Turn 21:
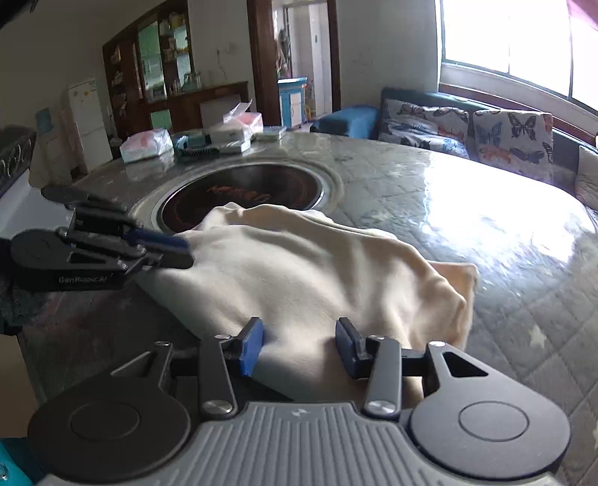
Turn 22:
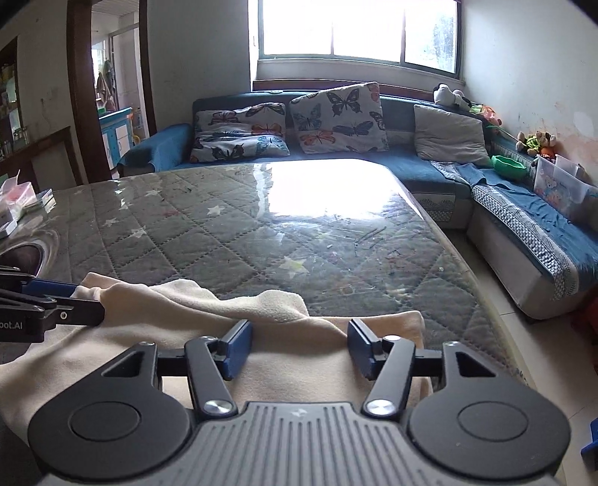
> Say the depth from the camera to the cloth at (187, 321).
Roughly 0.16 metres from the viewpoint.
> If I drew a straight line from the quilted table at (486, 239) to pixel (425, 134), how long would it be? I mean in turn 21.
I get 1.53 metres.
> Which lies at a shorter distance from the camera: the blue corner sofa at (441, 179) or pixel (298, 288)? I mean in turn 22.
Pretty sure it's pixel (298, 288).
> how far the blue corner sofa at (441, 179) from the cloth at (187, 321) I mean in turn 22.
The distance is about 1.49 metres.
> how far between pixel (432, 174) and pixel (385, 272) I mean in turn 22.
Close to 1.39 metres.
